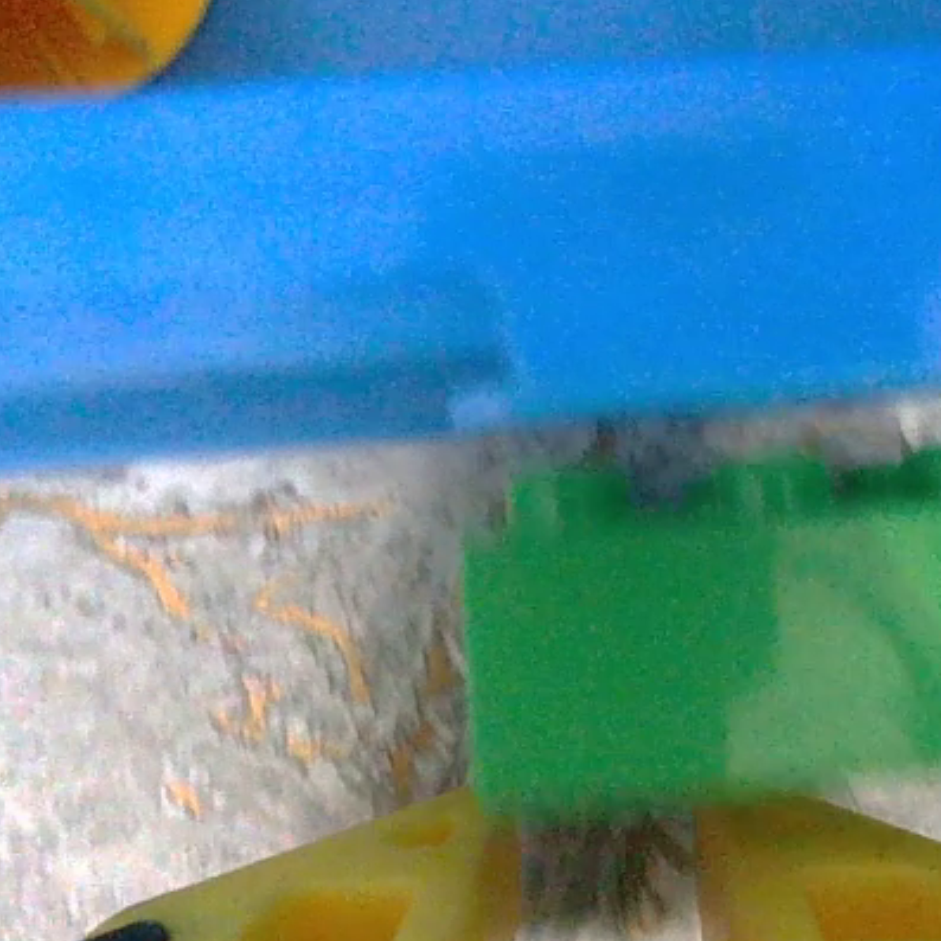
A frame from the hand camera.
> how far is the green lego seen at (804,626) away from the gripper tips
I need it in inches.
1.7in.
